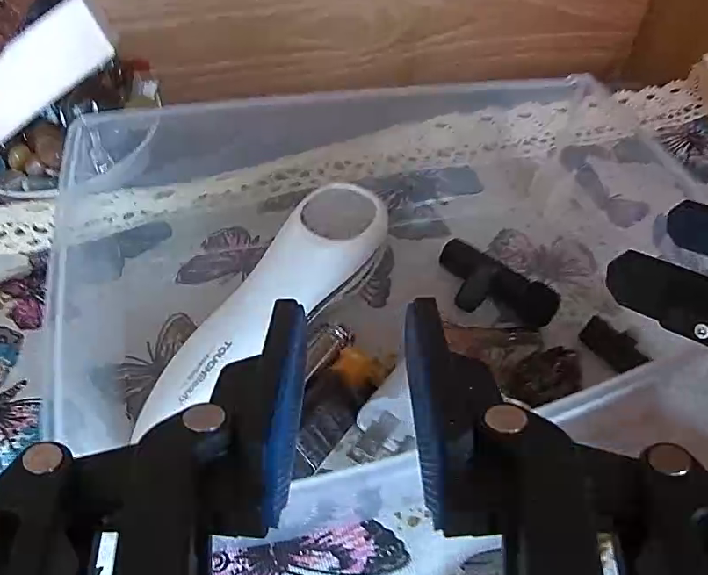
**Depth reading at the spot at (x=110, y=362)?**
206 millimetres

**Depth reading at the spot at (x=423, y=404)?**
92 millimetres

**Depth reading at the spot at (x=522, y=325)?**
241 millimetres

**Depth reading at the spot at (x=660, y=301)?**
145 millimetres

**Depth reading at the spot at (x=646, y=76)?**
407 millimetres

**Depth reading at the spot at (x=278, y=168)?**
265 millimetres

